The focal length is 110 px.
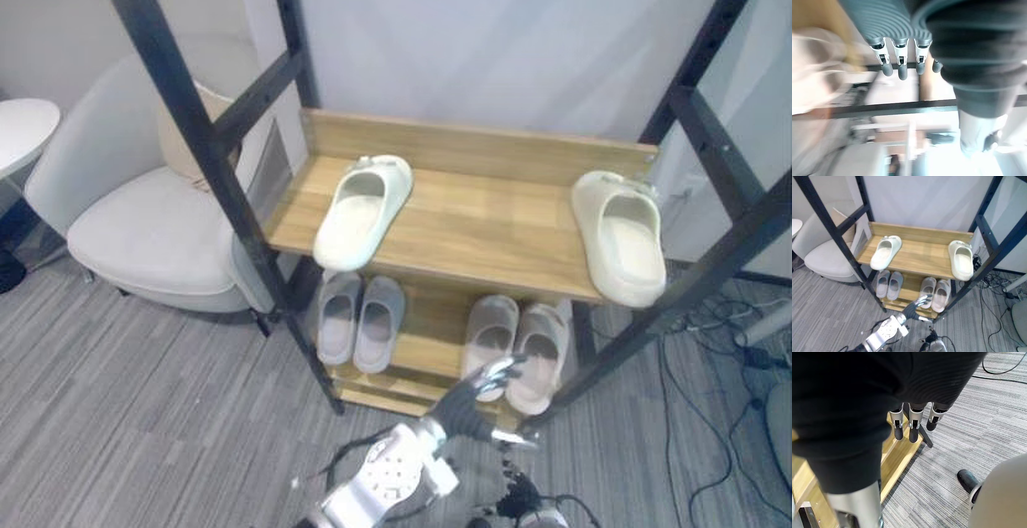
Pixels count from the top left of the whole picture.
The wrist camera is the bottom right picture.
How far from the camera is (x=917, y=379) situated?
49mm

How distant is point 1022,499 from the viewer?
120 millimetres

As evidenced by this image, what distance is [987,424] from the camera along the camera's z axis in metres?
0.546

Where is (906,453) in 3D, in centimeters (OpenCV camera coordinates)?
(0.0, 4.4, 57.1)

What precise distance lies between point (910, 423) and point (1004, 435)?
1.840 ft

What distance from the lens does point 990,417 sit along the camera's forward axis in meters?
0.550

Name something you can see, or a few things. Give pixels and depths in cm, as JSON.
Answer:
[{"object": "grey carpet", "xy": [967, 429], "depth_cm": 57.8}]

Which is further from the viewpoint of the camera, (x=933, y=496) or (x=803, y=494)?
(x=933, y=496)

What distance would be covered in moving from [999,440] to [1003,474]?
0.460 m

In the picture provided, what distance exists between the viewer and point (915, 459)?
0.650 metres

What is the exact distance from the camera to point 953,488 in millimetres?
521

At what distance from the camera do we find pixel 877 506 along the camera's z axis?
6.6cm

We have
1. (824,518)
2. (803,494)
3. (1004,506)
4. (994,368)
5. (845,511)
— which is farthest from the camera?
(994,368)

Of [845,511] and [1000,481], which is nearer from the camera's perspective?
[845,511]

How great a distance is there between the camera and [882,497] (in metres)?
0.553

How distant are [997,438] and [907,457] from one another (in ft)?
1.398

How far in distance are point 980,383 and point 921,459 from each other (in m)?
0.552

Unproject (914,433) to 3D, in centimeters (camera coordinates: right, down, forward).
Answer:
(1.2, -1.6, 16.4)
